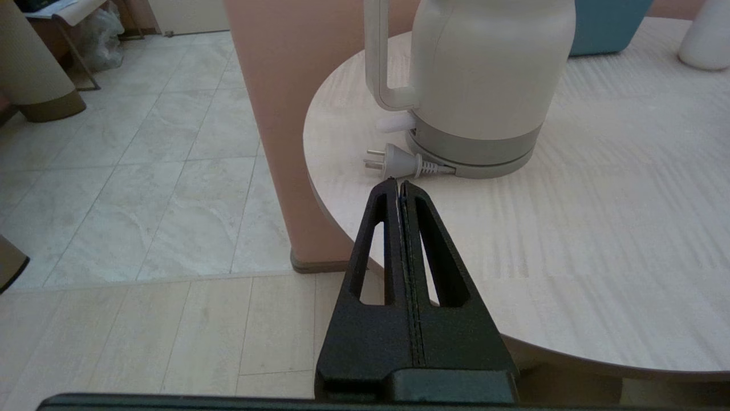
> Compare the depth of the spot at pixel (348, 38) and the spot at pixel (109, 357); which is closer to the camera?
The spot at pixel (348, 38)
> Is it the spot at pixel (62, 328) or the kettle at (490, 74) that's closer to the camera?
The kettle at (490, 74)
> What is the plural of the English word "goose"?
Geese
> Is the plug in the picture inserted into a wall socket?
No, it isn't.
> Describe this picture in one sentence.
A black gripper points toward a white electric kettle and its plug on a pale, round-edged table, with a tiled floor to the left.
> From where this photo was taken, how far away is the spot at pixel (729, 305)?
28.1 cm
